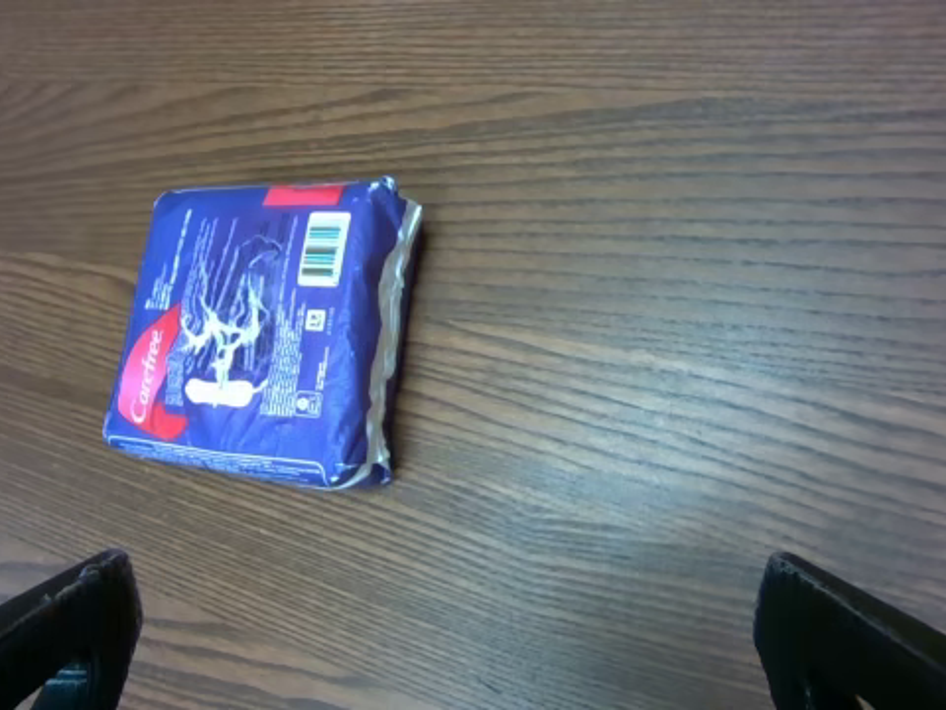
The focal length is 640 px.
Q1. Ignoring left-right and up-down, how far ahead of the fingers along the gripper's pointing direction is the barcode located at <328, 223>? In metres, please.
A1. Estimated 0.193 metres.

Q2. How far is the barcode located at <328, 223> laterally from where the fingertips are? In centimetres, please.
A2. Close to 4.9 centimetres to the left.

